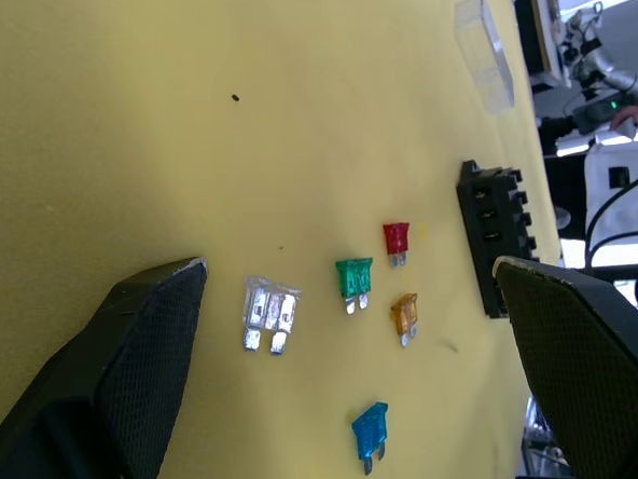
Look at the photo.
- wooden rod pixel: no wooden rod in this image
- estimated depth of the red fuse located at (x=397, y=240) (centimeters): 18.1
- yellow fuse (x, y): (x=402, y=314)
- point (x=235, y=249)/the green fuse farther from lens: green fuse
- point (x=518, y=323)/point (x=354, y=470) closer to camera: point (x=518, y=323)
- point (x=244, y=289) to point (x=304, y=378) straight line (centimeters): 3.4
